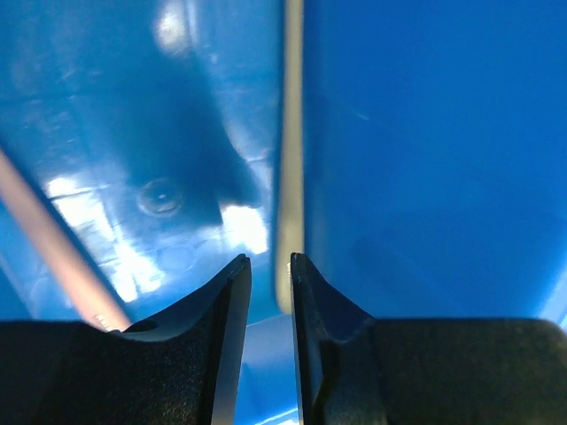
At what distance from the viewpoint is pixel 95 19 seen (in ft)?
0.34

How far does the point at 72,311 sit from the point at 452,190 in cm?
15.6

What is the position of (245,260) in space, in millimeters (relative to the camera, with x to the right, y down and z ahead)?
(-16, 17, 136)

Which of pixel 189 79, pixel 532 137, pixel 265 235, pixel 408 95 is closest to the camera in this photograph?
pixel 532 137

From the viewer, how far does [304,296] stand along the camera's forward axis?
0.316 feet

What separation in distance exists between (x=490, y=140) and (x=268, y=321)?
0.510 ft

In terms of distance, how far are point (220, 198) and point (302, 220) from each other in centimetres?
4.1

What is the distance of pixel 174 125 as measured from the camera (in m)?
0.13

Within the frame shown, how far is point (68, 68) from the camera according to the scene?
107 mm

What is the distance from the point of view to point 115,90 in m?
0.12

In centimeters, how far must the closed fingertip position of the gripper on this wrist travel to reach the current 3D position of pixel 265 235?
2.3

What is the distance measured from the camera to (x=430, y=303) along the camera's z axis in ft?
0.35

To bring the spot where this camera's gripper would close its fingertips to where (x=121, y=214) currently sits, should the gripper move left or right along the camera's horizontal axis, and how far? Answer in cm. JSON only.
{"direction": "left", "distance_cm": 5.8}

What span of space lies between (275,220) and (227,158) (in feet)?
0.13

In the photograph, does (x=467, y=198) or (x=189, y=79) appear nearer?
(x=467, y=198)

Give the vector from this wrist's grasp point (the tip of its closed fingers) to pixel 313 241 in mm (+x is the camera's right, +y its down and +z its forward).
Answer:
(20, -7, 19)

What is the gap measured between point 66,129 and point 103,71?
0.077ft

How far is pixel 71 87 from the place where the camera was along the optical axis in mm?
110

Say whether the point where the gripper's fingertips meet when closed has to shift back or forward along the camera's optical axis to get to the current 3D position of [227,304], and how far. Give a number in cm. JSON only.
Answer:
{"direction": "back", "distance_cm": 5.6}

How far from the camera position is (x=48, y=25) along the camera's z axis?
0.329ft

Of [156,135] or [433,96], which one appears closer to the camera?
[433,96]

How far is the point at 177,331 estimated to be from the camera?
69 mm

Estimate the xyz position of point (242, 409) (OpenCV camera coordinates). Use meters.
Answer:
(-0.022, 0.095, 0.170)

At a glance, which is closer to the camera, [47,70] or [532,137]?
[532,137]

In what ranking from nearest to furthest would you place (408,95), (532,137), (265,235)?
(532,137)
(408,95)
(265,235)

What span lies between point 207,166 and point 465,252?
0.10 meters

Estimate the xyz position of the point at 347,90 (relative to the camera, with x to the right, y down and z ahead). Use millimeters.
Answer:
(20, -42, 114)
